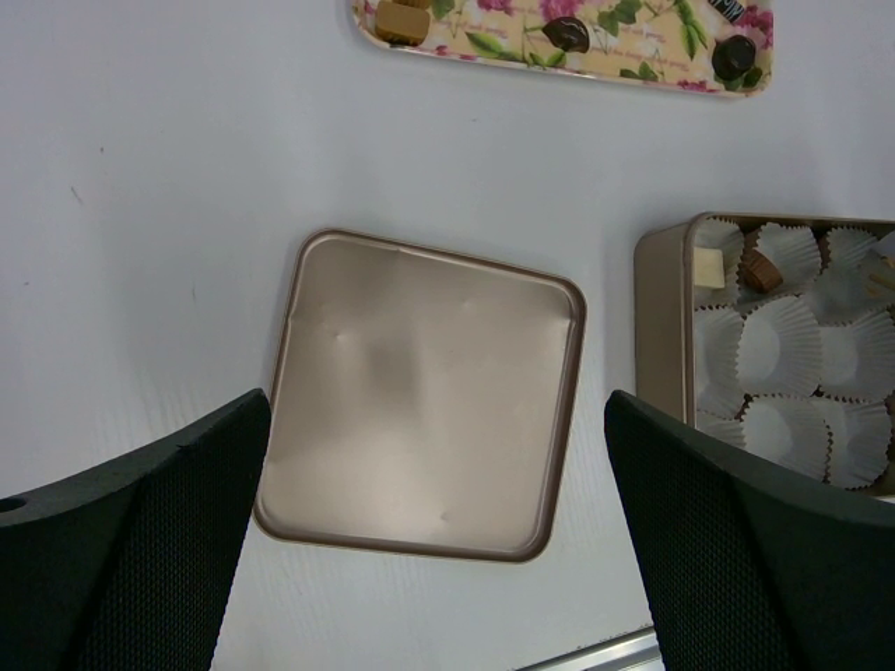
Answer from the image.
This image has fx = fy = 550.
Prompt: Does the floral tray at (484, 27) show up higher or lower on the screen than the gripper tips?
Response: Higher

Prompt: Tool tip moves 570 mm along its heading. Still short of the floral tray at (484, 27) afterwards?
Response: No

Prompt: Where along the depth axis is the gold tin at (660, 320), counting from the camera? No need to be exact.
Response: 348 mm

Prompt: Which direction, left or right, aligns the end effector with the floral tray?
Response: Right

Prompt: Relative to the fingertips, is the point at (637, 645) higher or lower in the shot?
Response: Lower

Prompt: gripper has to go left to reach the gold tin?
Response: No

